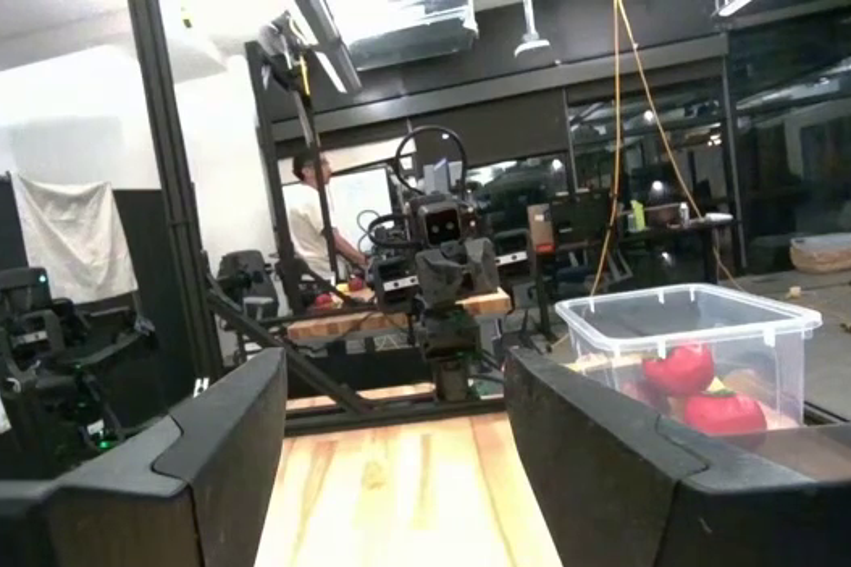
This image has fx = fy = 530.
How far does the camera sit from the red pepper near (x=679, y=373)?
About 468 millimetres from the camera.

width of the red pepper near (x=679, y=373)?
Approximately 58 millimetres.

